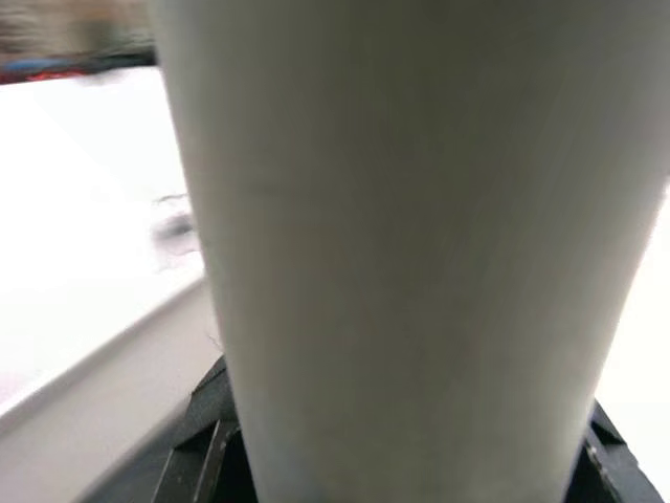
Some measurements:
Question: Pixel (332, 87) — depth?
[A] 2 in
[B] 1 in
Answer: A

Question: If I'm looking through this camera, how far away is pixel (470, 319)? Round it.
Answer: 2 in

Question: Work out how far pixel (462, 436) is from pixel (572, 17).
[A] 2 in
[B] 1 in
Answer: A

Question: I'd like the distance from the camera to pixel (207, 59).
[A] 2 in
[B] 1 in
Answer: A

